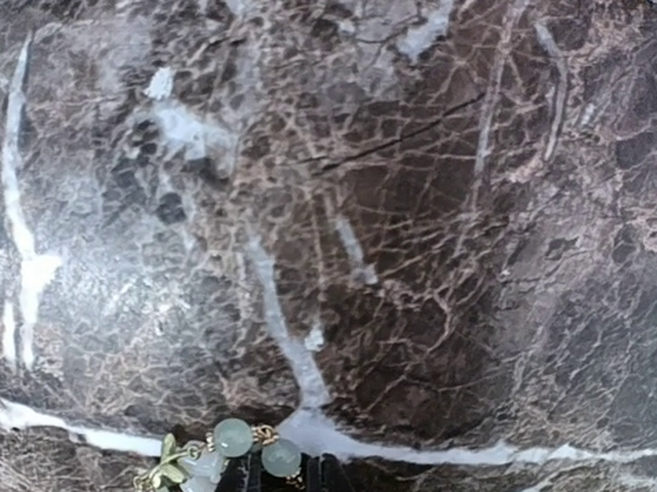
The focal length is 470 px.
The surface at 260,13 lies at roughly 0.07 m from the camera.
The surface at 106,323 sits 0.09 m from the camera.
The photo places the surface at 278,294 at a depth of 0.09 m.
